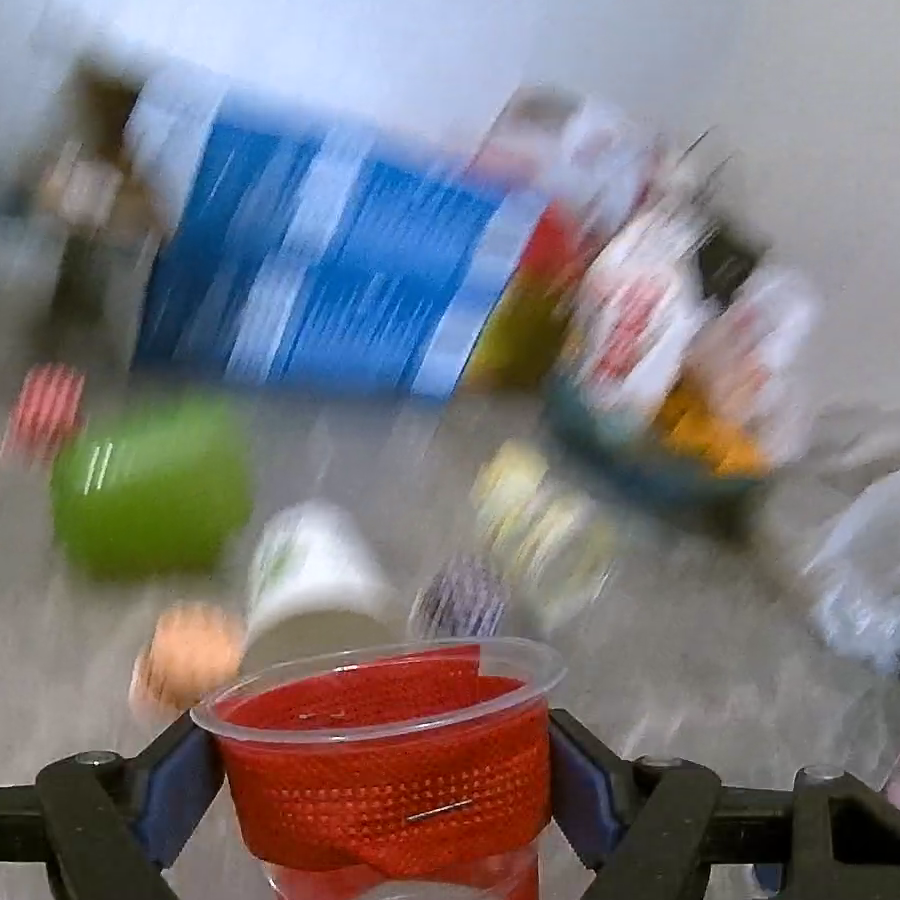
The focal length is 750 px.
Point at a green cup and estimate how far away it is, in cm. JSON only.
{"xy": [151, 491], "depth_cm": 32.0}
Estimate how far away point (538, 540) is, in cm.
40.4
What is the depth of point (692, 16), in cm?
79.6
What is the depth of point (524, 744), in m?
0.12
